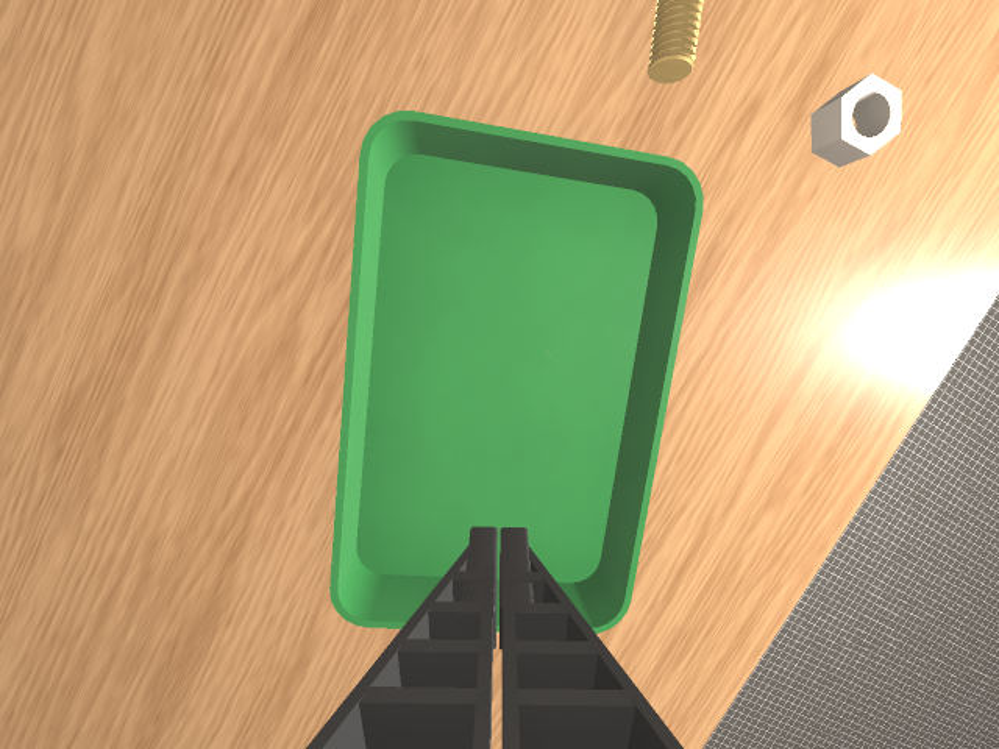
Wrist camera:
the tray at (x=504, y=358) relative to gripper - right: 0.002 m, then up: 0.012 m, then forward: 0.120 m
required lateral move for the nut - right
the point at (x=651, y=289) lateral displacement relative to the gripper - right: 0.077 m
jaws-to-point at (x=620, y=634) translation - right: 0.074 m, then down: 0.158 m, then forward: 0.097 m
lateral gap from the fingertips to the point at (x=46, y=356) - left: 0.216 m
axial distance tip to the point at (x=651, y=289) - 0.128 m
tool tip to the nut along axis - 0.159 m
